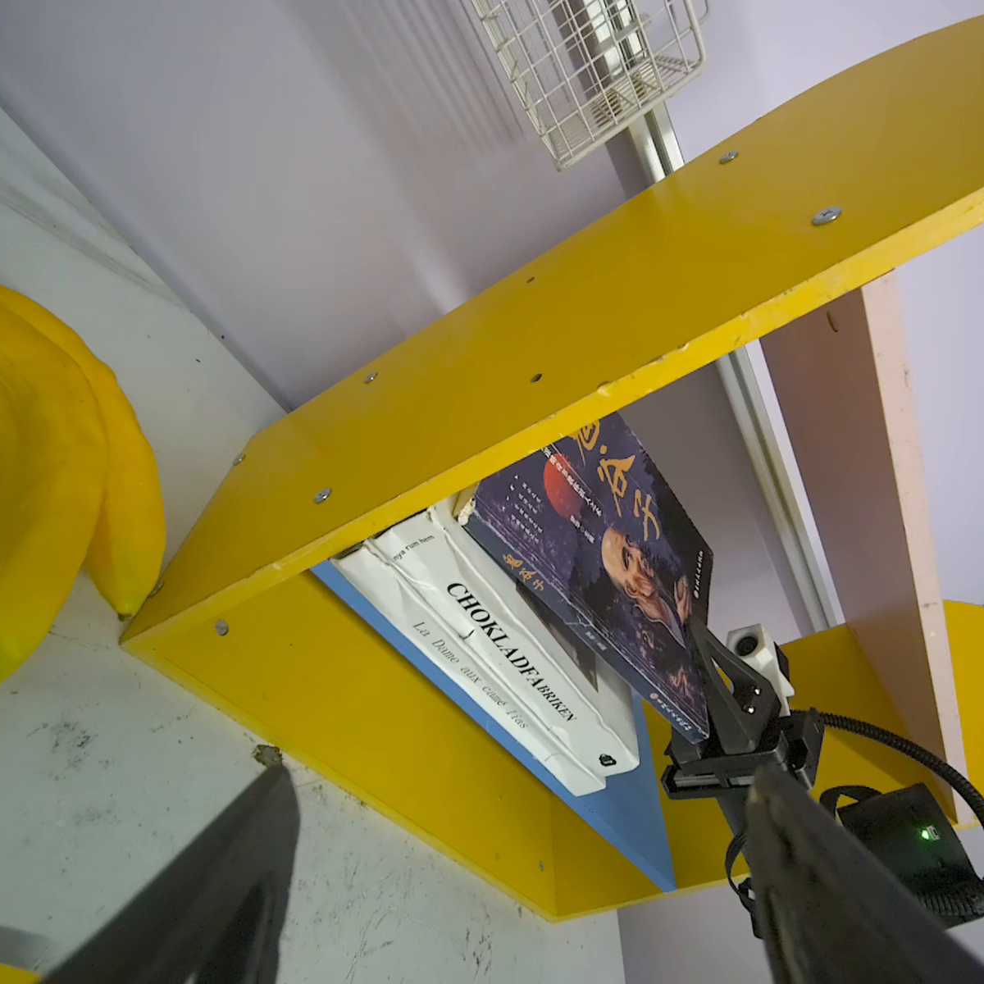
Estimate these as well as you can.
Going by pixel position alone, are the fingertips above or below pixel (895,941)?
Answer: The fingertips appear above pixel (895,941) in the picture.
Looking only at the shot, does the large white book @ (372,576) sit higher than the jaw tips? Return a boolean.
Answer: True.
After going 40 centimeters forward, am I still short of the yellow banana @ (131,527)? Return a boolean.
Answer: False
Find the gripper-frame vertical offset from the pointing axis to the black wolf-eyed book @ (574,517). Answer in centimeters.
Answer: Go 7.3 centimeters down.
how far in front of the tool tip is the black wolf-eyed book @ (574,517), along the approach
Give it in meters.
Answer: 0.217 meters or so.
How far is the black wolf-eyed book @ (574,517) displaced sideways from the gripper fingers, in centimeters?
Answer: About 2.5 centimeters right, I think.
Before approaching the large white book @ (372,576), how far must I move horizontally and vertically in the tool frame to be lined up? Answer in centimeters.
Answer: It's 7.9 centimeters left and 7.4 centimeters down in the gripper's frame.
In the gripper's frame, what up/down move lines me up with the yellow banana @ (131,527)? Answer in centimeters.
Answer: For the arm to point straight at the yellow banana @ (131,527), its up/down shift in the gripper's frame is 5.9 centimeters down.
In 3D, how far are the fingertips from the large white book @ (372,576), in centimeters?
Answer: approx 19.8 centimeters
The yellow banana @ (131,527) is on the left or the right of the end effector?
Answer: From what I can see, left.
